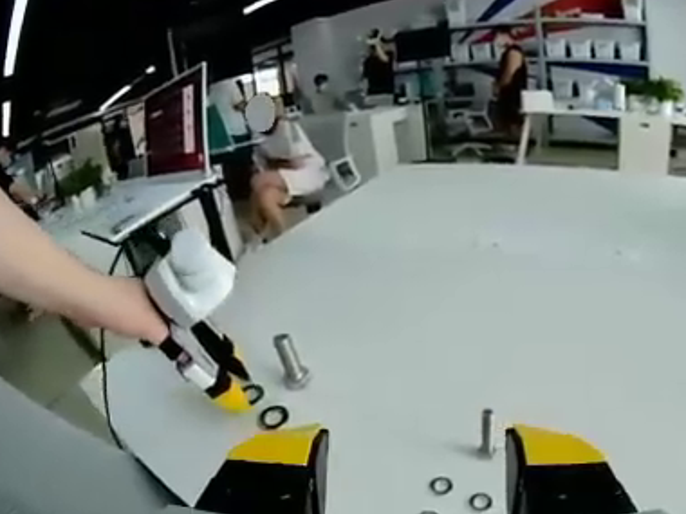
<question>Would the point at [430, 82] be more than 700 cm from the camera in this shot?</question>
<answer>no</answer>
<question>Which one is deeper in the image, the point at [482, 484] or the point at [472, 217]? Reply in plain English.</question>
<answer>Of the point at [472, 217] and the point at [482, 484], the one with the larger depth is the point at [472, 217].</answer>
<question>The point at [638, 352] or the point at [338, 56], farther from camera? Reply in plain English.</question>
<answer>Given the point at [638, 352] and the point at [338, 56], the farther one from the lens is the point at [338, 56].</answer>
